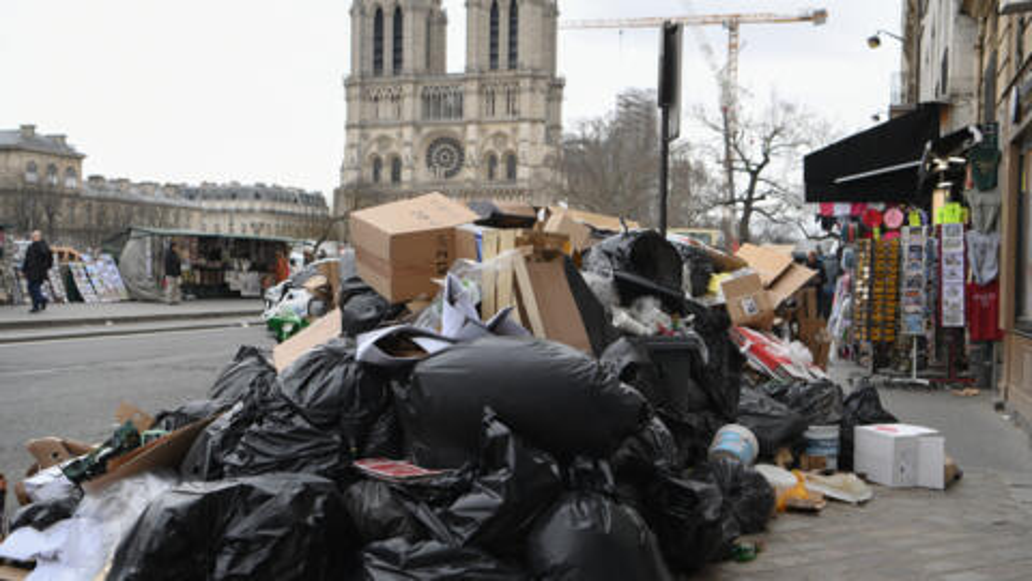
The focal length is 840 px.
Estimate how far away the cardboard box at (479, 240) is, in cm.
497.3
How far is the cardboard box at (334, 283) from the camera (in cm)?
704.3
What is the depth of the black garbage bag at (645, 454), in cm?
333.6
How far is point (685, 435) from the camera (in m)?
4.281
